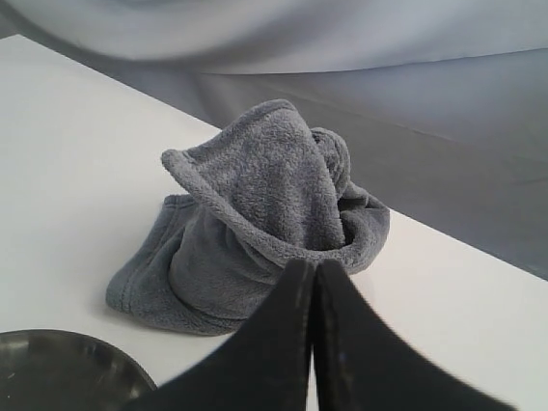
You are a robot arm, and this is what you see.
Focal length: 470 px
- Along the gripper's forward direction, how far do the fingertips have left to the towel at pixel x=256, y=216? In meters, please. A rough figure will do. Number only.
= 0.24
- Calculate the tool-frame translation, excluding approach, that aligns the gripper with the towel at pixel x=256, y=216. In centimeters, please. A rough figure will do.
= 4 to the left and 8 down
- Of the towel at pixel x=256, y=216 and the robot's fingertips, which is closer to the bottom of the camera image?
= the robot's fingertips
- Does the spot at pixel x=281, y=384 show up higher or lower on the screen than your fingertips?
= lower
